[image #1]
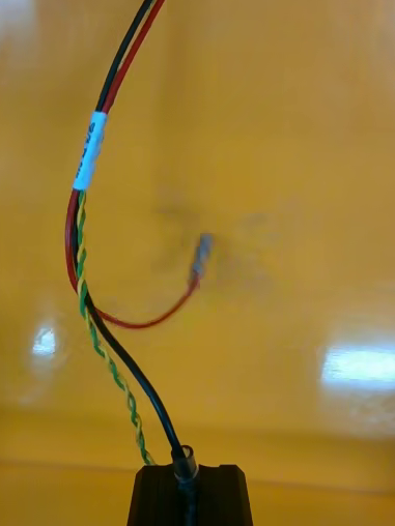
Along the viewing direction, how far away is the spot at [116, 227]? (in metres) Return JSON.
{"estimate_m": 0.168}

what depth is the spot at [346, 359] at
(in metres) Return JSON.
{"estimate_m": 0.195}

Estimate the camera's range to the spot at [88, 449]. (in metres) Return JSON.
{"estimate_m": 0.221}

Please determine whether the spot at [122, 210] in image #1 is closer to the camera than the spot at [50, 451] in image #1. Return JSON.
{"estimate": true}

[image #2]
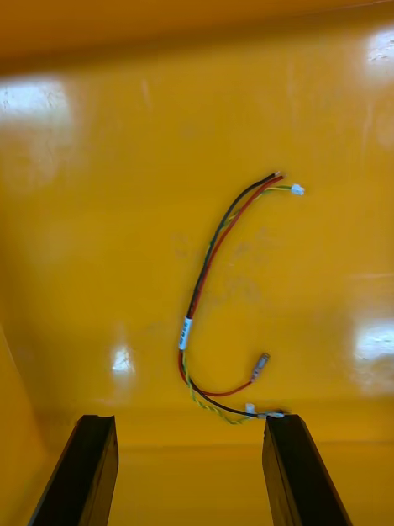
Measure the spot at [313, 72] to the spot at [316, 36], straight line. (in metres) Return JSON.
{"estimate_m": 0.015}

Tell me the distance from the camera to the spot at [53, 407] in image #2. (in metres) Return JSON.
{"estimate_m": 0.241}

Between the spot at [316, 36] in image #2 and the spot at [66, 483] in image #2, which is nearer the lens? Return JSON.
{"estimate": "spot at [66, 483] in image #2"}

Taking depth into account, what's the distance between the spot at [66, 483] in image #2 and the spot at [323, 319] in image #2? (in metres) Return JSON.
{"estimate_m": 0.170}

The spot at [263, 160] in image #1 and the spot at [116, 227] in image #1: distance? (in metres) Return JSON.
{"estimate_m": 0.064}

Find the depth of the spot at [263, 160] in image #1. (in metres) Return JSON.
{"estimate_m": 0.157}

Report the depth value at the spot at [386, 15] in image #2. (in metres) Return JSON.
{"estimate_m": 0.149}

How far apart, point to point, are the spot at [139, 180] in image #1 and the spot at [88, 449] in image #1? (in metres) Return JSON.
{"estimate_m": 0.153}

